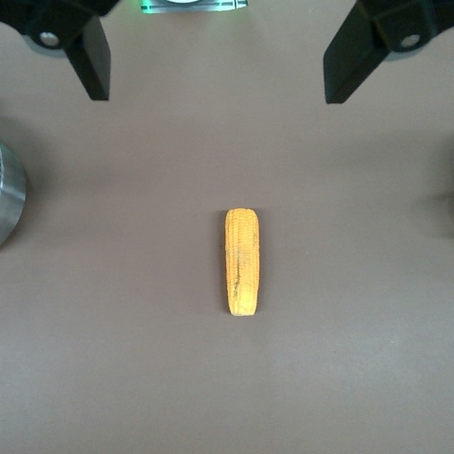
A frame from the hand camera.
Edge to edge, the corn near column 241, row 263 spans 4.8 cm.
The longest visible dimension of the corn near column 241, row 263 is 15.5 cm.
